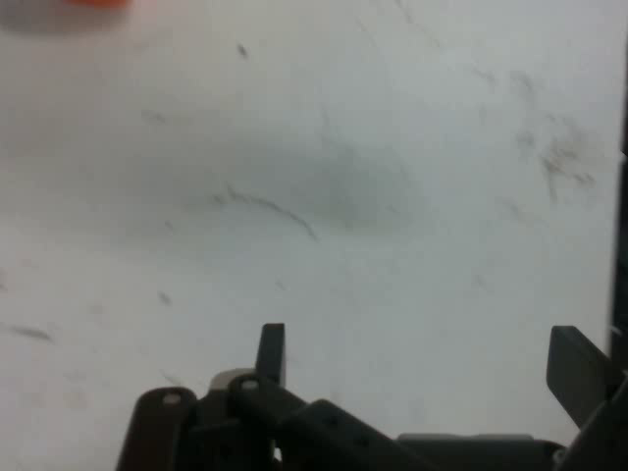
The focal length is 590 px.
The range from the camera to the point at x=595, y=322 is three hundred seven millimetres.
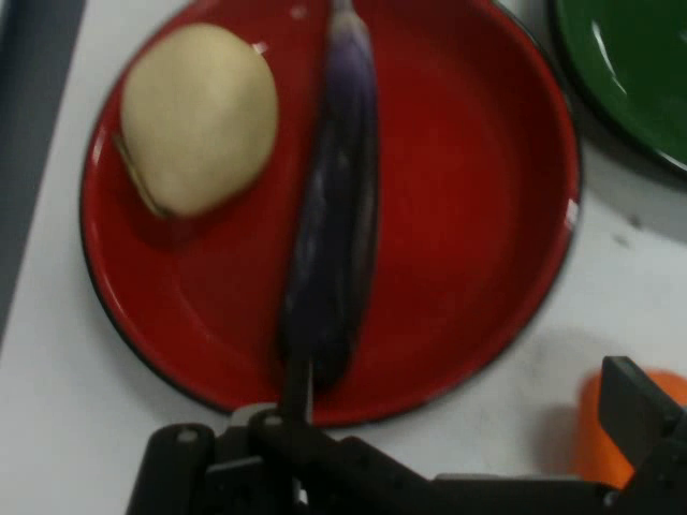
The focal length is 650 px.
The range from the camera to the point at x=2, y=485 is three hundred twenty-nine millimetres.
